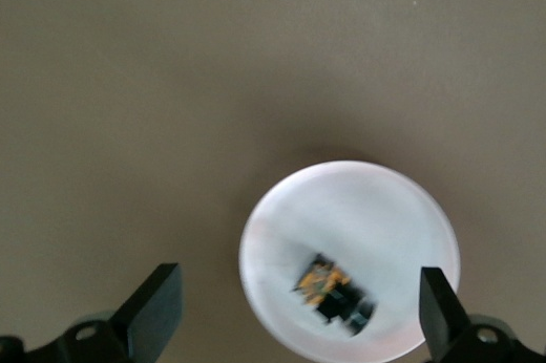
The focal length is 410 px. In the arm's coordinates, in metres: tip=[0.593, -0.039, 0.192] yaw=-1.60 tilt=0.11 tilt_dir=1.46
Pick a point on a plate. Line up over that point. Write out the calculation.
Plate: at (360, 199)
Spot straight below the gripper: (339, 175)
Error right in the image ≈ 0.018 m
Error up in the image ≈ -0.021 m
Image right, in the arm's axes = (cos(yaw), sin(yaw)) = (cos(-1.60), sin(-1.60)) = (-0.029, -1.000)
Image up, in the arm's axes = (-sin(yaw), cos(yaw)) = (1.000, -0.029)
Move = error right · image right + error up · image up = 0.018 · (-0.029, -1.000) + (-0.021) · (1.000, -0.029) = (-0.022, -0.017) m
Goal = tip + move = (0.593, -0.039) + (-0.022, -0.017) = (0.571, -0.056) m
Length of the move = √((-0.022)² + (-0.017)²) = 0.028 m
Lined up to begin with (within 0.02 m)? 0.028 ≥ 0.02, so no
